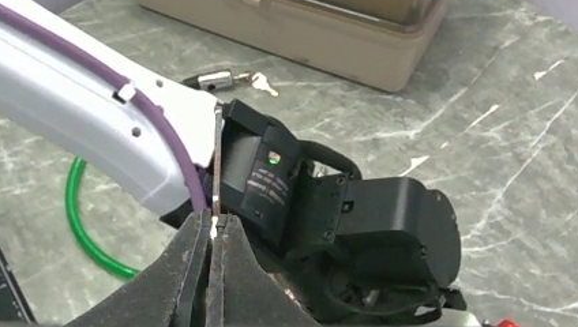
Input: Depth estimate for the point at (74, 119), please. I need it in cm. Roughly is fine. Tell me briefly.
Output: The point at (74, 119) is at a depth of 29cm.
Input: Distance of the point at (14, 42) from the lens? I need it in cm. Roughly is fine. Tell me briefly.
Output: The camera sees the point at (14, 42) at a depth of 28cm.
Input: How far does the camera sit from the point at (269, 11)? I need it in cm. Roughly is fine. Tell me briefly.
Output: Looking through the camera, the point at (269, 11) is about 68cm away.
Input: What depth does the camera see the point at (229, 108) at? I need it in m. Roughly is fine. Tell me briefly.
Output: Along the camera's viewing axis, the point at (229, 108) is 0.34m out.
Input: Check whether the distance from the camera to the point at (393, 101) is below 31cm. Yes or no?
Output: no
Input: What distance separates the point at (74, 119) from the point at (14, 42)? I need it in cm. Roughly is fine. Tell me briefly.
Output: The vector from the point at (74, 119) to the point at (14, 42) has a length of 5cm.
